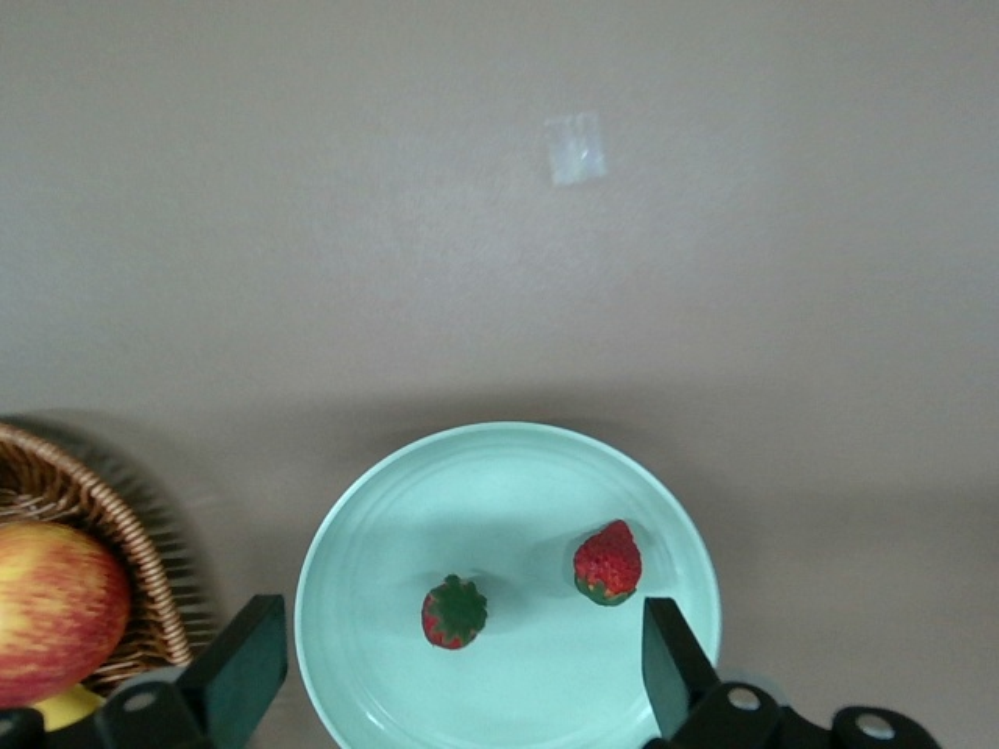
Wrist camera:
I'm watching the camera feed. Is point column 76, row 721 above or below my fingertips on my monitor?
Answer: below
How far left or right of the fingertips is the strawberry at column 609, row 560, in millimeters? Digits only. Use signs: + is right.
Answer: 58
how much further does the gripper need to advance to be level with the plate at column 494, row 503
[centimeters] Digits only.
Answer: 12.8
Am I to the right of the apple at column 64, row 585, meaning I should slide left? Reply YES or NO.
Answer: YES
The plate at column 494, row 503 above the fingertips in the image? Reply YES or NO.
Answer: YES
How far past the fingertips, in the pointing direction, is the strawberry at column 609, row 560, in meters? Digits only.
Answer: 0.108
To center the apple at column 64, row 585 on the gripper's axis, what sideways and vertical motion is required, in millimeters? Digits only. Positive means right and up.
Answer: [-169, -28]
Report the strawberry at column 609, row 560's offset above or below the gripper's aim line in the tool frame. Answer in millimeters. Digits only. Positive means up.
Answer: -29
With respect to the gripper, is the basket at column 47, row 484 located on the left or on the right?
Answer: left
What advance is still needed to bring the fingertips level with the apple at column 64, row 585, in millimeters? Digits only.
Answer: 77
